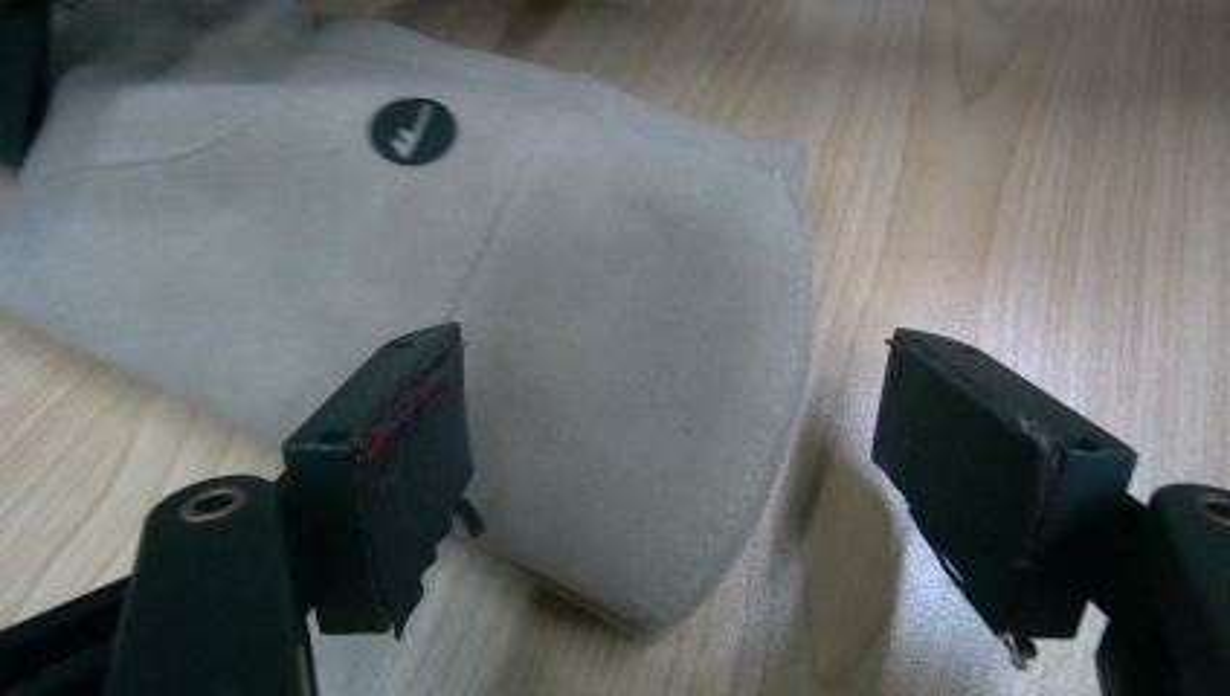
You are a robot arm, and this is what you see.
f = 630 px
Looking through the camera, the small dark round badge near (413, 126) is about 0.108 meters away.
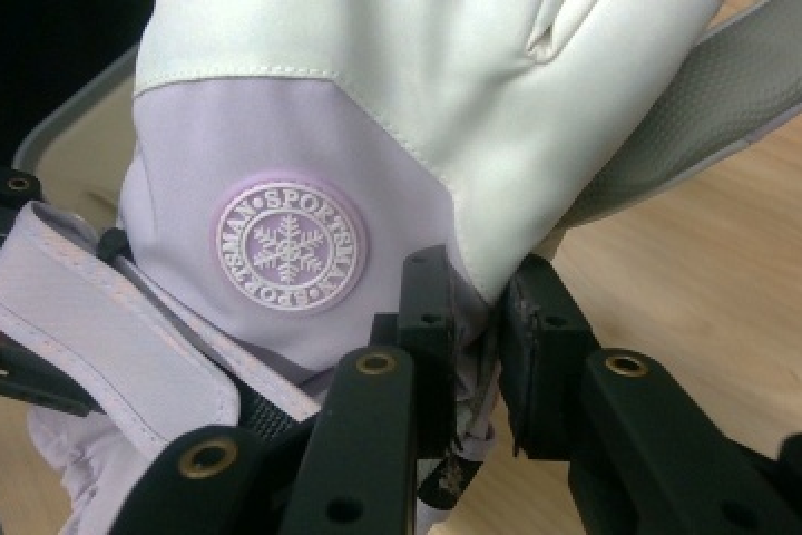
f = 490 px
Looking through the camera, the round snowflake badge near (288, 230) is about 0.088 meters away.
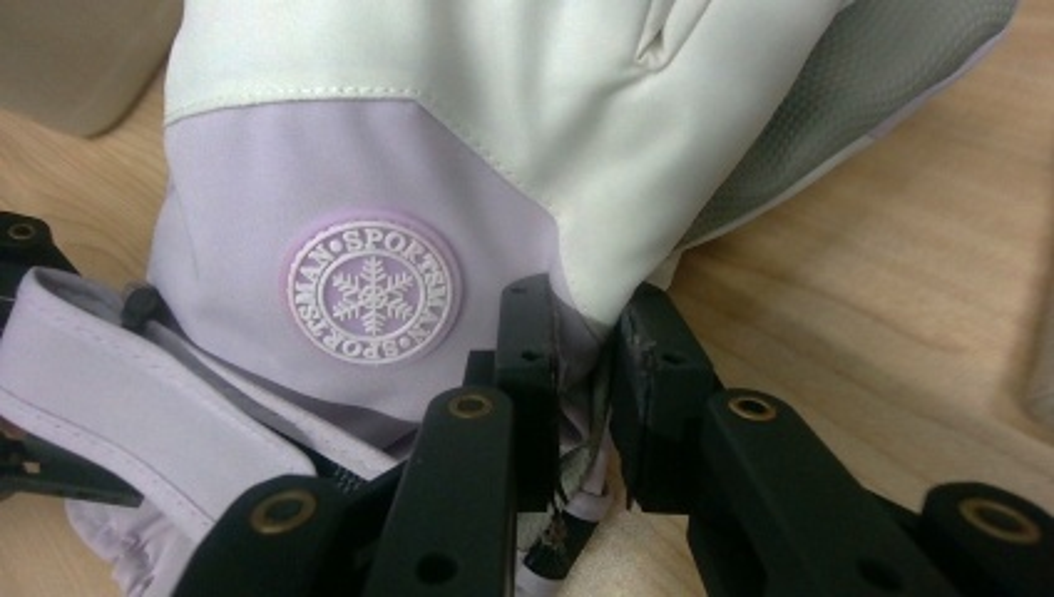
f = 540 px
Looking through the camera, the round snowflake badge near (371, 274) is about 0.088 meters away.
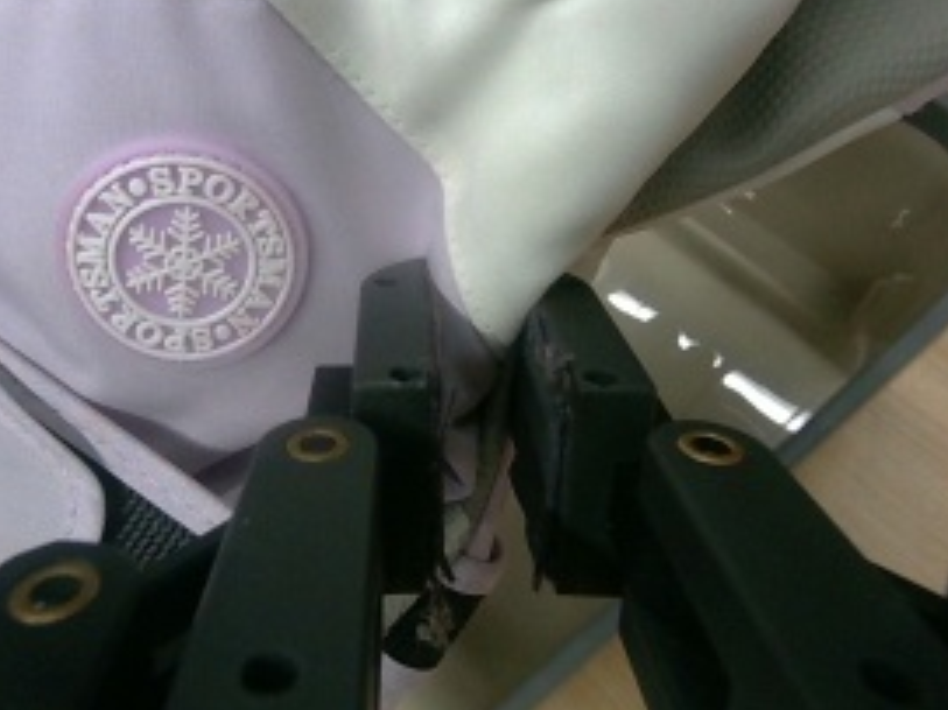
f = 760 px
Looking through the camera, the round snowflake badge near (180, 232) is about 0.086 meters away.
